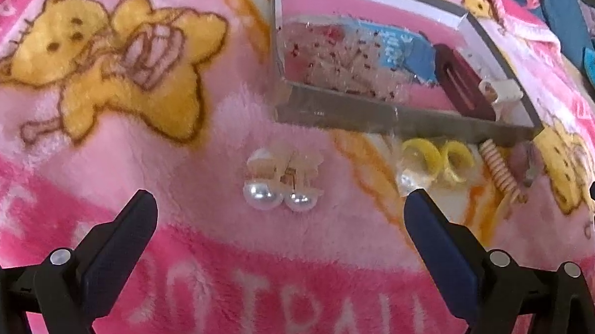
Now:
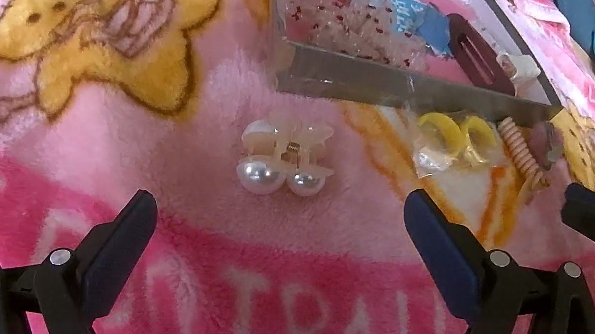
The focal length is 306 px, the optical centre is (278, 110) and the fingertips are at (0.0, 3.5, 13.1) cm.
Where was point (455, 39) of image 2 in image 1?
[440, 68]
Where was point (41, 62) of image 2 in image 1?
[64, 90]
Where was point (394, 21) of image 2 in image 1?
[382, 55]
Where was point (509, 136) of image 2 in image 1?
[489, 156]
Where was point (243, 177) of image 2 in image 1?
[248, 196]
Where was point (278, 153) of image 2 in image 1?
[278, 176]
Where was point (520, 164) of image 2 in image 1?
[499, 182]
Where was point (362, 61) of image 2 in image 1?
[351, 97]
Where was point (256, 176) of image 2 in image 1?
[259, 195]
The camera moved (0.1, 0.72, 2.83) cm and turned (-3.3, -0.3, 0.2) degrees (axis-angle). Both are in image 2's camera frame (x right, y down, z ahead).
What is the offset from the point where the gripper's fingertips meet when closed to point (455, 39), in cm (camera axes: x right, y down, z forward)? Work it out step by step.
Same point in image 1: (440, 68)
Lens distortion: too large to triangulate
Depth ≈ 26.2 cm
Right of the camera ≈ 17.6 cm
Down from the camera ≈ -7.1 cm
Offset = (right, down, depth) - fingertips = (17.6, -7.1, 26.2) - (0.0, 3.5, 13.1) = (17.6, -10.6, 13.1) cm
Would the fingertips close on that exact spot? no
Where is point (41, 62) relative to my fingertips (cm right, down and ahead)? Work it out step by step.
Same point in image 1: (64, 90)
Lens distortion: too large to triangulate
Depth ≈ 15.9 cm
Right of the camera ≈ -16.1 cm
Down from the camera ≈ -3.3 cm
Offset = (right, down, depth) - fingertips = (-16.1, -3.3, 15.9) - (0.0, 3.5, 13.1) = (-16.1, -6.8, 2.8) cm
Would the fingertips close on that exact spot? no
